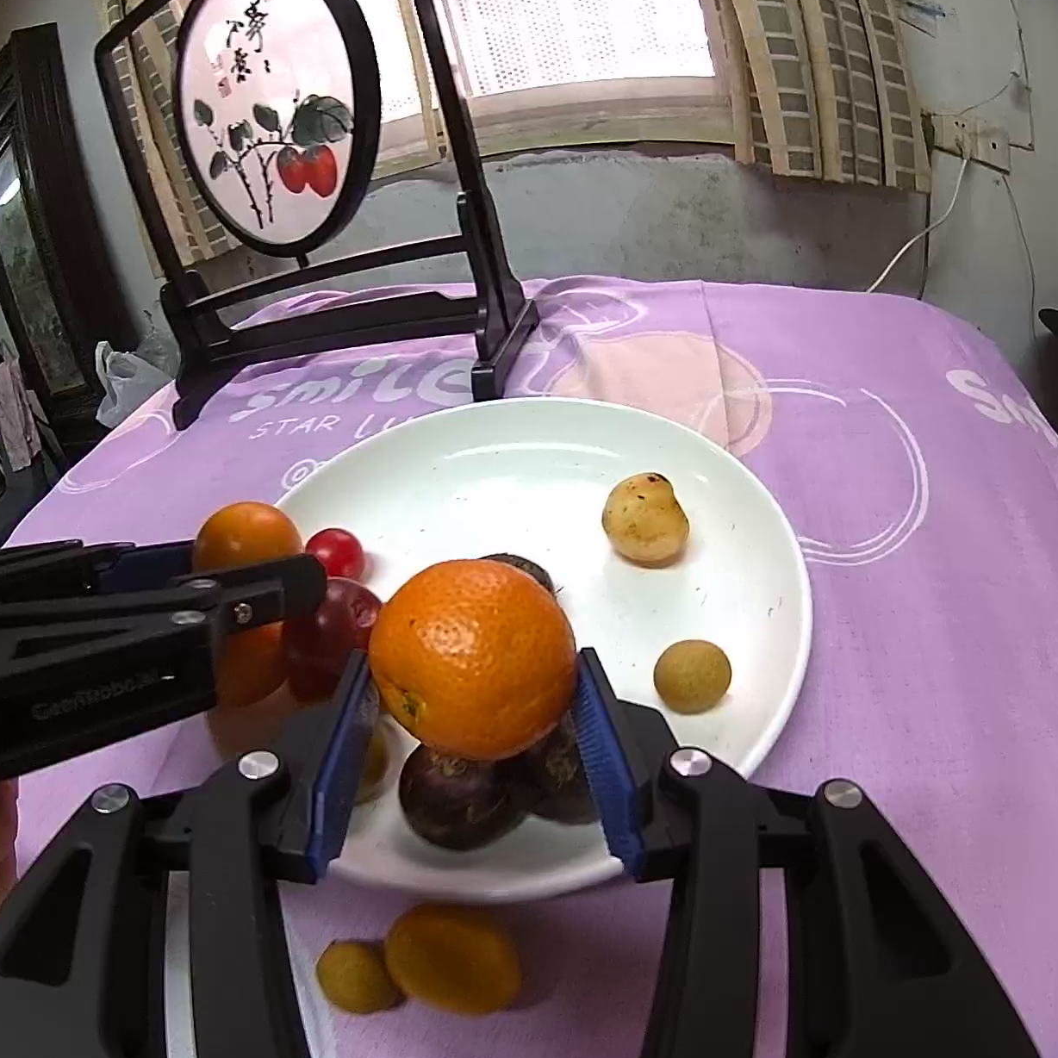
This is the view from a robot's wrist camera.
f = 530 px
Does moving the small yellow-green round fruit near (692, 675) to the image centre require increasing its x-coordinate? no
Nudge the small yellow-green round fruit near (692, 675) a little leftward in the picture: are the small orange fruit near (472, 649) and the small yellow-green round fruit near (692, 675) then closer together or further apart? closer together
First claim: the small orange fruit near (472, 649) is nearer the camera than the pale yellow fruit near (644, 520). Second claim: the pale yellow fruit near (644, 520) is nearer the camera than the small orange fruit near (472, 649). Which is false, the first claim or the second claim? the second claim
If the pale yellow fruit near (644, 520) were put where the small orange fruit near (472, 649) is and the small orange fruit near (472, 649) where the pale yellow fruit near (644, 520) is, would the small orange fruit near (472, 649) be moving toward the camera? no
